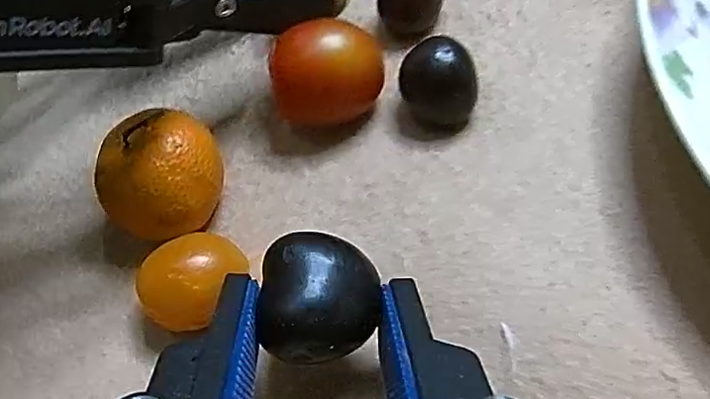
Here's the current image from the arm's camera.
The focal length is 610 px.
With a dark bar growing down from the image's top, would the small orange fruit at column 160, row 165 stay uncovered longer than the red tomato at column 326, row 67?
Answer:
yes
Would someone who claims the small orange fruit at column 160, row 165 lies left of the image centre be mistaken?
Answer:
no
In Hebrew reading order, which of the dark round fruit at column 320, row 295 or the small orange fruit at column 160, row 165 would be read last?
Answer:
the small orange fruit
